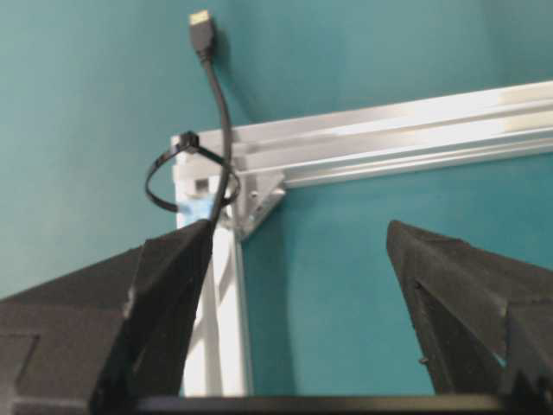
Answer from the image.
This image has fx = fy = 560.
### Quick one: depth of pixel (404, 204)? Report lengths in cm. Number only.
33.2

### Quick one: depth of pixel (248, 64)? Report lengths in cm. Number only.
38.7

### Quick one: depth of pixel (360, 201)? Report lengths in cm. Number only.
33.5

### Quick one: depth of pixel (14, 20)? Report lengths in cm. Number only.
42.5

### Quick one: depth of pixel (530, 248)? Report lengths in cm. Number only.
31.6

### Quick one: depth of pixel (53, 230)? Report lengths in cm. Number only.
34.5

